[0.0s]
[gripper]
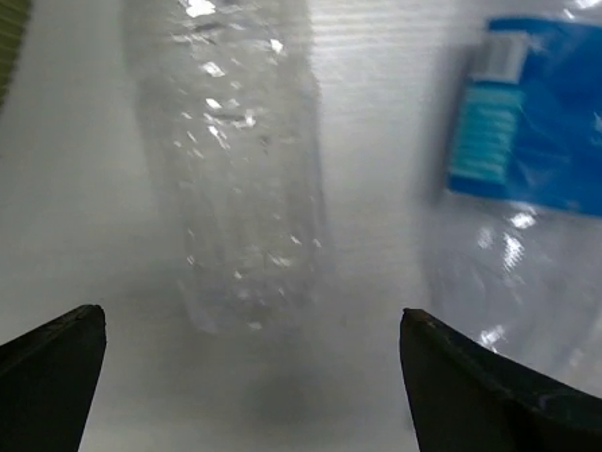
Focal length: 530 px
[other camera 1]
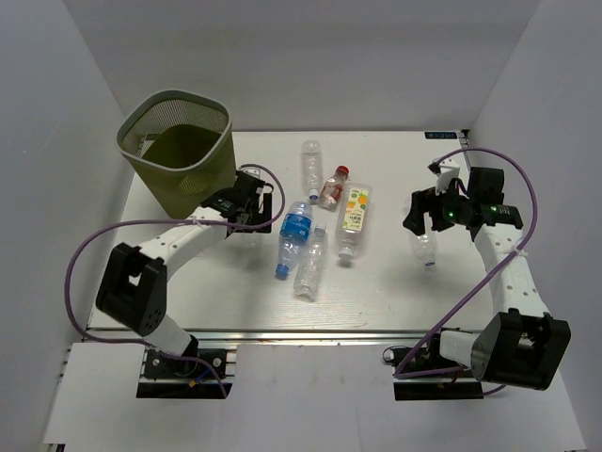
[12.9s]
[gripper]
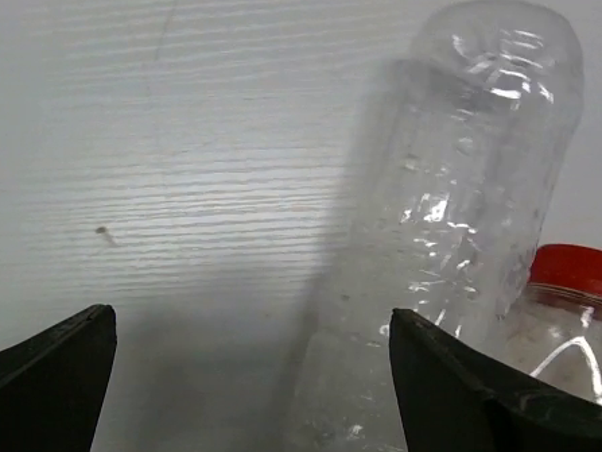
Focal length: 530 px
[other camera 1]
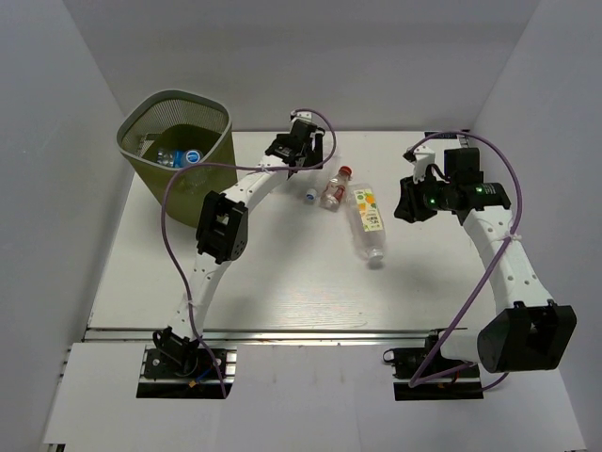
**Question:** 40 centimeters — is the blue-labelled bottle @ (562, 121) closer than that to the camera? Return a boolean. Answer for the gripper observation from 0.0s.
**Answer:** True

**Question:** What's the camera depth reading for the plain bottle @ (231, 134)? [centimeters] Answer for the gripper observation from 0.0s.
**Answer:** ~23.1 centimeters

